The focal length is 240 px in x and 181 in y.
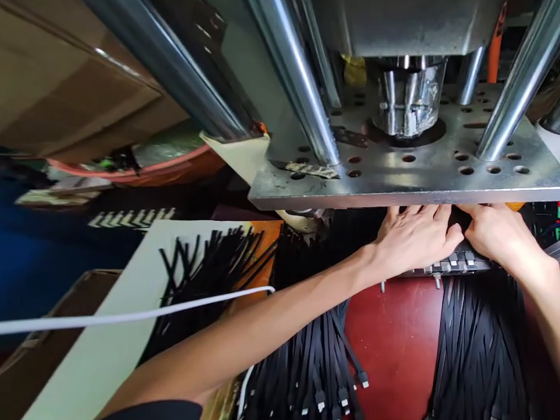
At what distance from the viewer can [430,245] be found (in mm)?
230

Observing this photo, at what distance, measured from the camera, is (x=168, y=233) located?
58.3cm

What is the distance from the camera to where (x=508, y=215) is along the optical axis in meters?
0.212

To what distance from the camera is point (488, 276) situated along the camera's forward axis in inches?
10.80

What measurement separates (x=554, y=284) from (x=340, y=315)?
0.285 meters

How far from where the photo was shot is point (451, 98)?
0.254 metres

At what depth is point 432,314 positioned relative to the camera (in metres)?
0.279

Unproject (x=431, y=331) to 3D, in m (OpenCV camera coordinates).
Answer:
(0.193, 0.225, 0.265)

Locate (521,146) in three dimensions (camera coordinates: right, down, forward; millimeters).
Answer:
(216, -87, 172)

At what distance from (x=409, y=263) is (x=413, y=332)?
0.170 m

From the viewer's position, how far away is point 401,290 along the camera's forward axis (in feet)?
1.065

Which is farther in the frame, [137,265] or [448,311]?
[137,265]

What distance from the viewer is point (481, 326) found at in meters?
0.235

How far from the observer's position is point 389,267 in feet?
0.727

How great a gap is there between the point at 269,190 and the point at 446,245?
7.85 inches

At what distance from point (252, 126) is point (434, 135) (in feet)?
0.632

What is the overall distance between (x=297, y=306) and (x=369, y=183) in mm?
198

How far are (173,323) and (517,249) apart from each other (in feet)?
1.589

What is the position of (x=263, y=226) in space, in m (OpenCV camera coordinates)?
(-0.025, 0.042, 0.508)
